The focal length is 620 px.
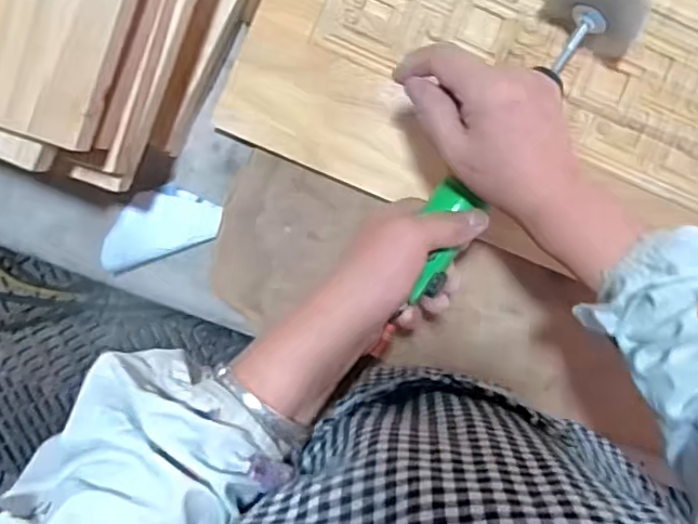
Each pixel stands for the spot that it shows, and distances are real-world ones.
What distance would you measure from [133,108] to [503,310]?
32.1cm

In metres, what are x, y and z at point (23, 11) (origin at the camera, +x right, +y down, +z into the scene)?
(-0.184, -0.147, 0.388)

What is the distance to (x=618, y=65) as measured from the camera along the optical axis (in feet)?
1.526

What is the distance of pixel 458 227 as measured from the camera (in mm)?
389

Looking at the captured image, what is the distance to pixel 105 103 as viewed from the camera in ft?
1.337

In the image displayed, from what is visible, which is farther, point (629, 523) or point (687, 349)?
point (687, 349)

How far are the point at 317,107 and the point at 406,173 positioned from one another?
0.089m

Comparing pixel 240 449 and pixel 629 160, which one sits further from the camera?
pixel 629 160

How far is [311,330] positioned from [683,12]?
0.388 metres

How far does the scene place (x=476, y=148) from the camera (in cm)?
35.5

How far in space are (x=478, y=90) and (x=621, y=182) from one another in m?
0.203

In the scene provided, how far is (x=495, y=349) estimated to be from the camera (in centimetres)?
52.5

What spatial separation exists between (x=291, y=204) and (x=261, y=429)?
237mm

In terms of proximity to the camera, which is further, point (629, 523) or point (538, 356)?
point (538, 356)

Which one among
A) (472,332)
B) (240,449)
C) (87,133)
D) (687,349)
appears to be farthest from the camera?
(472,332)

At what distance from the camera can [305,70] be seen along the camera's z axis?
499mm

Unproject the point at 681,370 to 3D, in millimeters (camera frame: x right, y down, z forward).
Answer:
(169, 56, 295)

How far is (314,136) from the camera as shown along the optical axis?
1.671 ft

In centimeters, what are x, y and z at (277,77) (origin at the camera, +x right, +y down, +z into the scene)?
(-5.4, -14.9, 50.0)

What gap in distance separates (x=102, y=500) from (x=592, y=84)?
0.426 metres

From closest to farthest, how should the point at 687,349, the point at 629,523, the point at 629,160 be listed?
1. the point at 629,523
2. the point at 687,349
3. the point at 629,160

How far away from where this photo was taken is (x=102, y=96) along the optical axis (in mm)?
399

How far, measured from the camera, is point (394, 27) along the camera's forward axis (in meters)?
0.489
